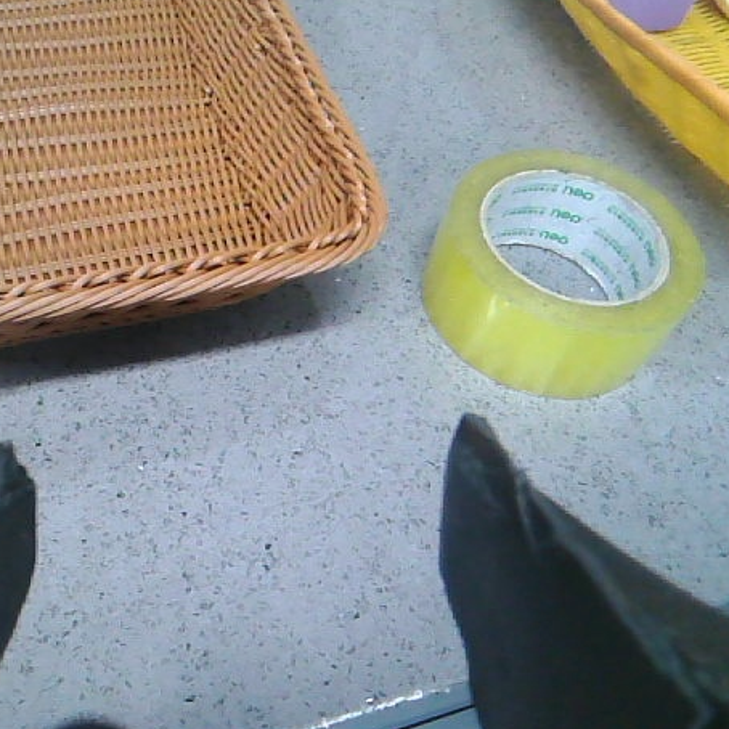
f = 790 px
> Pushing the tape rightward: does that bring it nearer the image centre?
Options: yes | no
no
> To get the tape more centred, should the arm rotate the camera a bit left?
Options: no | yes
no
